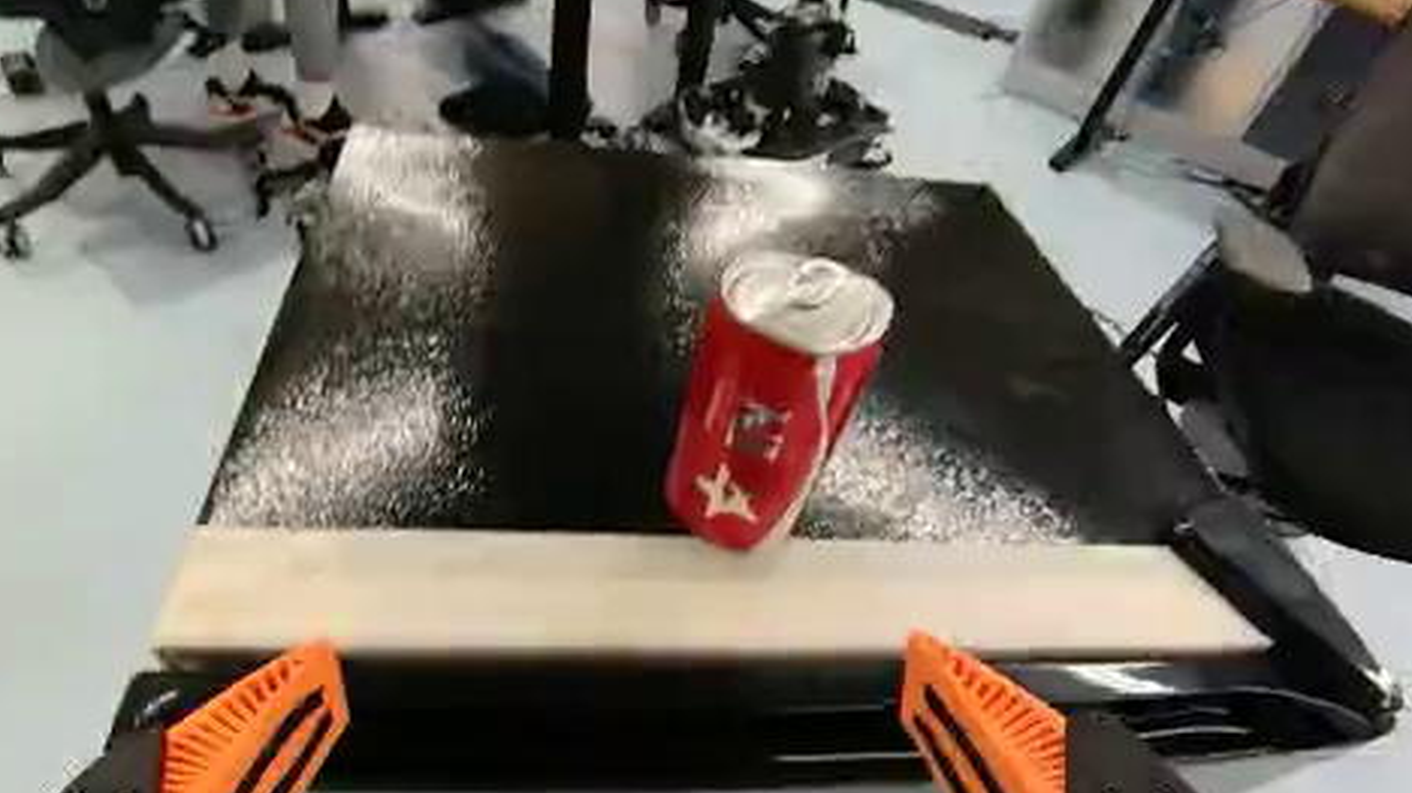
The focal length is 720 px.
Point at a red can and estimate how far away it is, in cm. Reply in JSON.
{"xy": [773, 405], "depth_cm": 23.0}
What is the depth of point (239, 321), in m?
1.541
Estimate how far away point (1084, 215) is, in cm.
238.3
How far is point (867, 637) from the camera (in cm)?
27.1
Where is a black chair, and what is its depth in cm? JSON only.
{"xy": [1365, 426], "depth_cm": 100.1}
